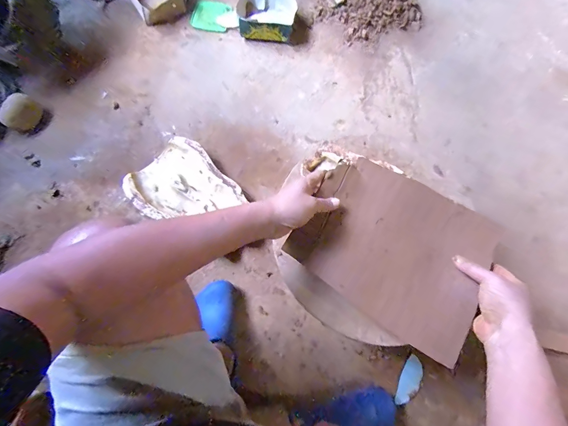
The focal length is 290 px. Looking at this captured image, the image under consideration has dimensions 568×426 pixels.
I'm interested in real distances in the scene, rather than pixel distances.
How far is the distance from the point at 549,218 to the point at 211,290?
98.6cm

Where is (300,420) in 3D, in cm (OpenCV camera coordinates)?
(3.6, 42.8, 61.6)

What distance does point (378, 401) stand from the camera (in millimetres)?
712

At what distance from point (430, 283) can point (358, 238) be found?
0.132 metres

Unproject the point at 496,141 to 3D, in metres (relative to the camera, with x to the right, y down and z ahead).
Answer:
(0.643, -0.216, 0.837)

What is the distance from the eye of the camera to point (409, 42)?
1.029m

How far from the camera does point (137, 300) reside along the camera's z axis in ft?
1.176

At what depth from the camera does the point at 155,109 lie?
91.5 centimetres

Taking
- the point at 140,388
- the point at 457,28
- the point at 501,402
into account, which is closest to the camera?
the point at 501,402

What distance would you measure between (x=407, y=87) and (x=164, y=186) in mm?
854

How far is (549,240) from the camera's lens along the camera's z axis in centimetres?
82.2

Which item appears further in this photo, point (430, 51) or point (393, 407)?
point (430, 51)

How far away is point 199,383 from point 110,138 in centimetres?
67.5

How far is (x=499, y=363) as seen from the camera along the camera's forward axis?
1.158 feet

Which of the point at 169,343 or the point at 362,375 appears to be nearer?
the point at 169,343

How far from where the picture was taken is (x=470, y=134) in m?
0.852

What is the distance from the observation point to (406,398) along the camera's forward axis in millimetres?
719

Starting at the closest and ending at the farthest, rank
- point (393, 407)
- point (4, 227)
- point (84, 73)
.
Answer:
point (393, 407), point (4, 227), point (84, 73)

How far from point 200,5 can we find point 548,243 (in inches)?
55.49

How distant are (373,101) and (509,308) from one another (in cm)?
78.0

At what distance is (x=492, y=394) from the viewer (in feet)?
1.131

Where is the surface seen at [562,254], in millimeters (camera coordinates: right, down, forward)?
(806, 119, 807)

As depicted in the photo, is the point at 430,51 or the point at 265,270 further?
the point at 430,51
